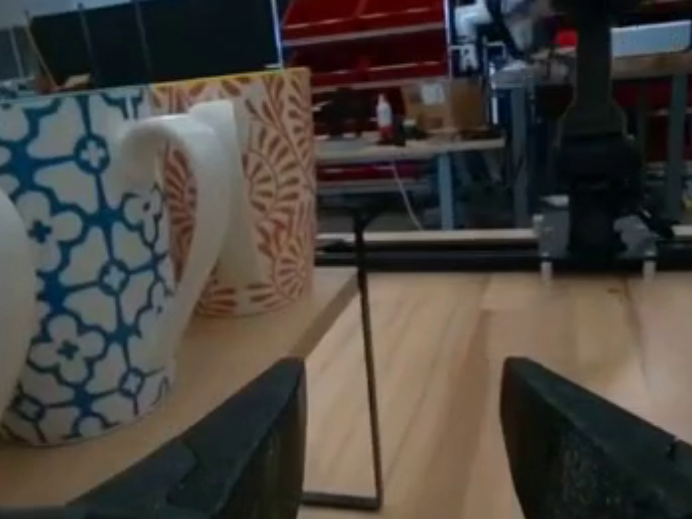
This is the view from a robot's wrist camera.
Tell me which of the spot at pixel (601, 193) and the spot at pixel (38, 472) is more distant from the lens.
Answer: The spot at pixel (601, 193)
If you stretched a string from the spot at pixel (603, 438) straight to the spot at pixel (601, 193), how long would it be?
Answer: 69.3 cm
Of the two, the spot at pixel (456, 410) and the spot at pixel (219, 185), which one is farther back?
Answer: The spot at pixel (456, 410)
